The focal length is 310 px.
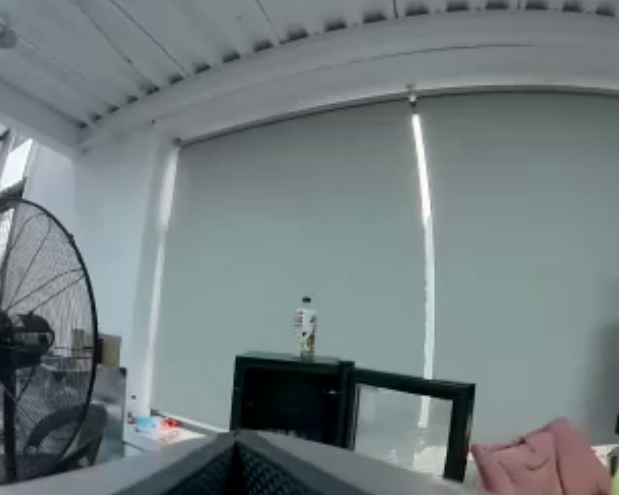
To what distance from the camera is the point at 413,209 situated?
1776mm

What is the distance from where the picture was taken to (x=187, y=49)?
6.357 ft

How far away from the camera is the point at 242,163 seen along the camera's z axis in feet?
7.180

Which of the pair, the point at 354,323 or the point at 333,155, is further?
the point at 333,155

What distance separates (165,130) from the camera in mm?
2334

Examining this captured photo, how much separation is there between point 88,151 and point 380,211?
2792 mm

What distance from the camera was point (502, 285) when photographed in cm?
153.9

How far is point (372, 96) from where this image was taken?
2.007 meters

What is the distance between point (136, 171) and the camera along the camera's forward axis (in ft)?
7.247

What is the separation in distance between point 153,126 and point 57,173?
1.435 metres

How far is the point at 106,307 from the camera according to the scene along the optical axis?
1.891 meters

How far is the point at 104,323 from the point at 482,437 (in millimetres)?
2504

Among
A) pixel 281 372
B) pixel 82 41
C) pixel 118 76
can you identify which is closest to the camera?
pixel 281 372

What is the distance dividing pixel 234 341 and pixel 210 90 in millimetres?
1831

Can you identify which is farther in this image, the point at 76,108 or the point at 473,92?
the point at 76,108

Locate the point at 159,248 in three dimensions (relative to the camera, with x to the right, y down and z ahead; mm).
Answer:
(-1129, -12, 2123)

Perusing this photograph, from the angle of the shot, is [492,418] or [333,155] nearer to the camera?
[492,418]

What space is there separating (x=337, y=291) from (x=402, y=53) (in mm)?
1547

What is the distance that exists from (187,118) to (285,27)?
3.337ft

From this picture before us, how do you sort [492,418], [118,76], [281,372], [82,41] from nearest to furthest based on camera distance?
[281,372]
[492,418]
[82,41]
[118,76]

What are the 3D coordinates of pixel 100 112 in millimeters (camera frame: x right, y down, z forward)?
(-1934, -1386, 2418)

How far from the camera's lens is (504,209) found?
164.1 cm

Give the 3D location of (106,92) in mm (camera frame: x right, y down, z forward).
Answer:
(-1692, -1438, 2184)
